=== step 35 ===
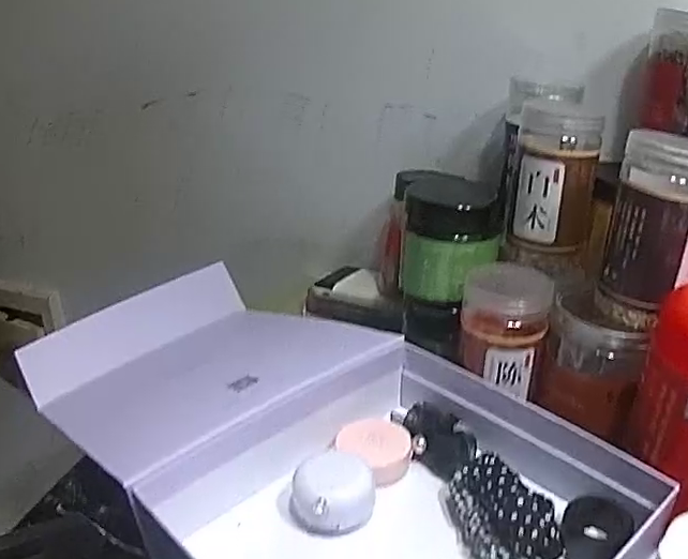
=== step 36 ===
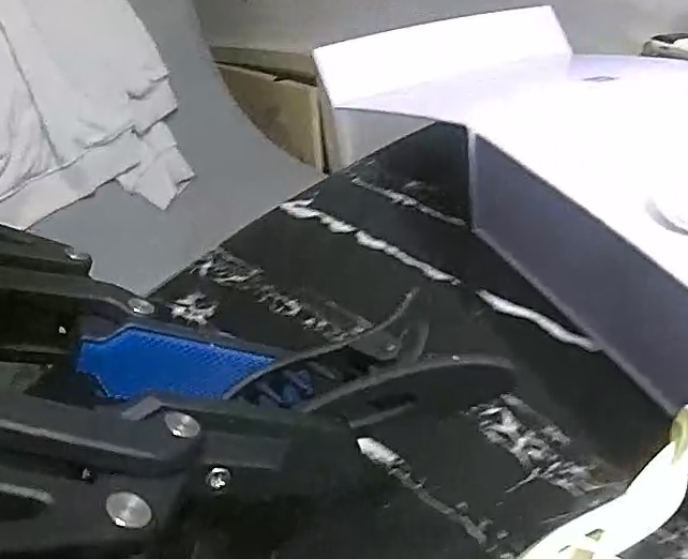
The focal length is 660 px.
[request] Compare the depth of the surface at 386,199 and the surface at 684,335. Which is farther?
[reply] surface at 386,199
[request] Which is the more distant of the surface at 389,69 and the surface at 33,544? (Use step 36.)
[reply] surface at 389,69
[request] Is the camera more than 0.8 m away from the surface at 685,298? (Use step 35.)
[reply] no
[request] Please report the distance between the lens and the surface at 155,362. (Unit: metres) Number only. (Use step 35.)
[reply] 0.542
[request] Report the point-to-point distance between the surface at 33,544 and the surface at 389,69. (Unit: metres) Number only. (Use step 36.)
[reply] 0.502
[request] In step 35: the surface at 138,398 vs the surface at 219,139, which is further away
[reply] surface at 219,139
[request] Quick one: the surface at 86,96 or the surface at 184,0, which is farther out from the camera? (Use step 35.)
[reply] surface at 86,96
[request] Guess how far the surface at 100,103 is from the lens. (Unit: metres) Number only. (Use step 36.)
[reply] 0.849
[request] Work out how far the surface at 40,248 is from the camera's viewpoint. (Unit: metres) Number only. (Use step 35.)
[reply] 0.945
